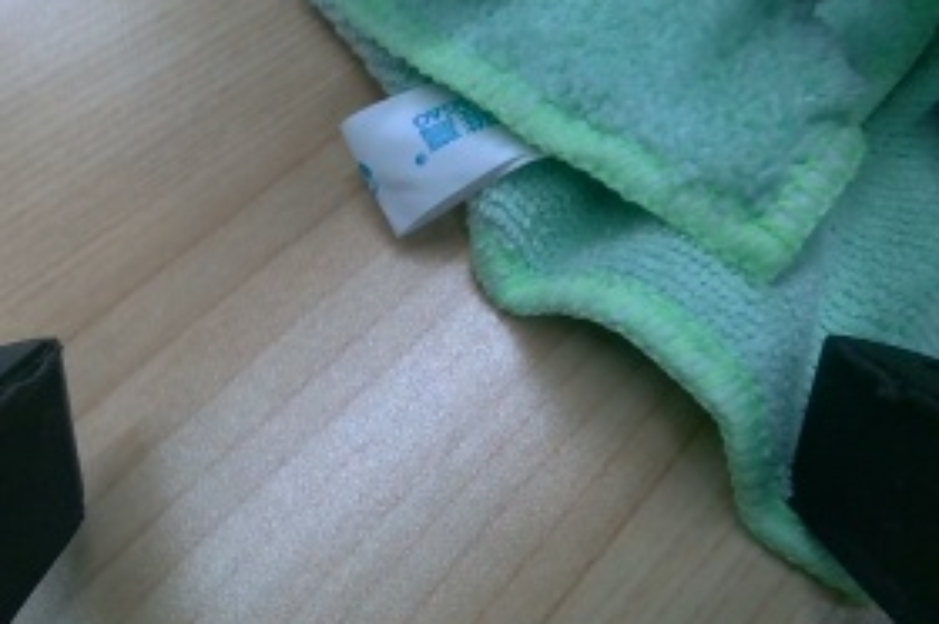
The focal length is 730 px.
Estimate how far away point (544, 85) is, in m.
0.105
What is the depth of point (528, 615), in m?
0.093
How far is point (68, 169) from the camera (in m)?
0.124
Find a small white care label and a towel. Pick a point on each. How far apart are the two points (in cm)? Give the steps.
Small white care label: pixel (430, 145), depth: about 10.8 cm
Towel: pixel (756, 213), depth: about 9.3 cm
Difference in the image plane: about 4.3 cm
Depth difference = 10.8 - 9.3 = 1.5 cm
Straight-line distance = sqrt(difference in the image plane^2 + depth difference^2) = sqrt(4.3^2 + 1.5^2) = 4.6 cm
